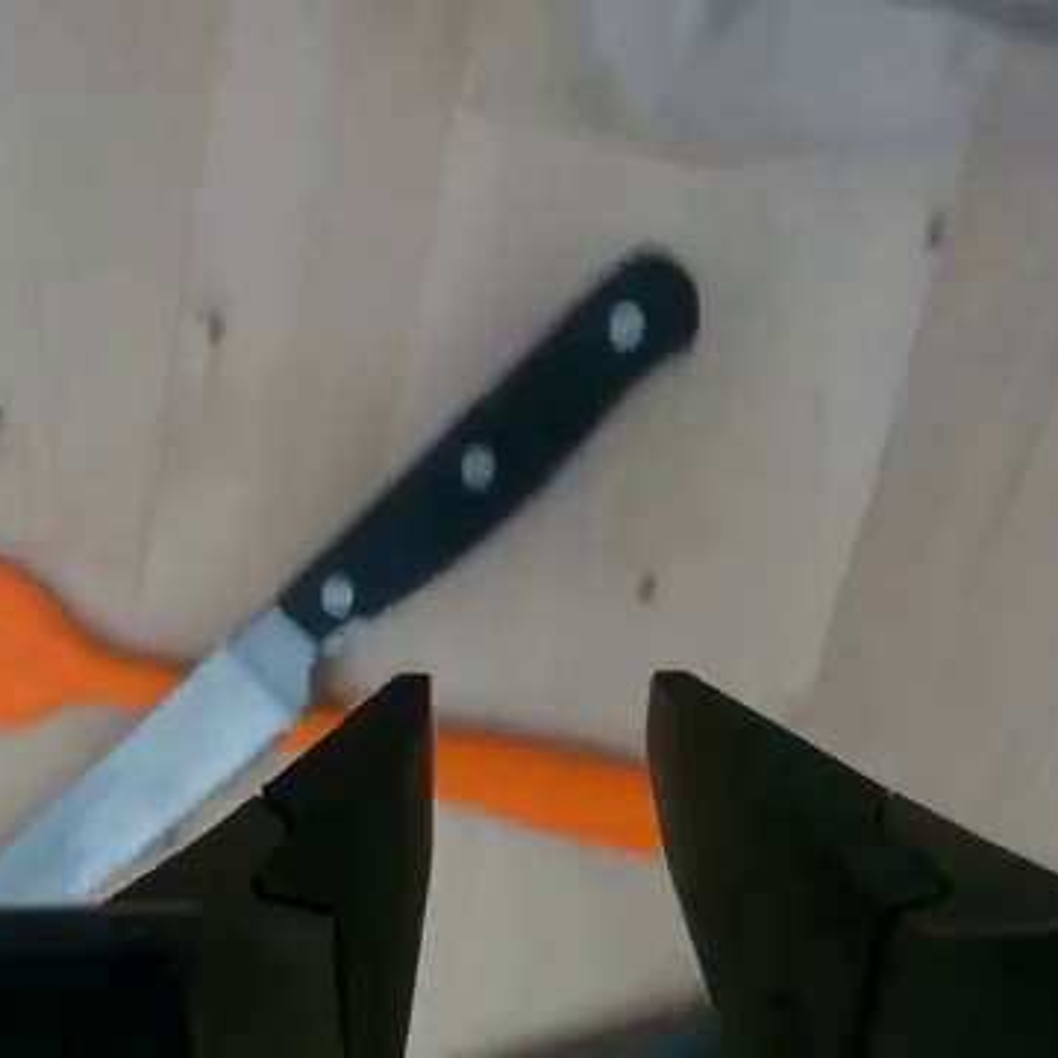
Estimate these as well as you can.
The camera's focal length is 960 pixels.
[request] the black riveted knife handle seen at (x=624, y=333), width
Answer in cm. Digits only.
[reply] 1.9
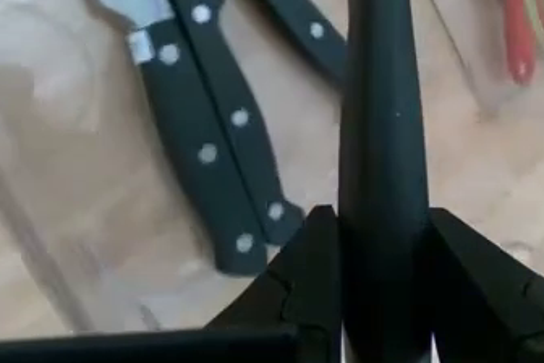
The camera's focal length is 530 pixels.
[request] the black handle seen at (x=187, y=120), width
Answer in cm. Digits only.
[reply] 1.9
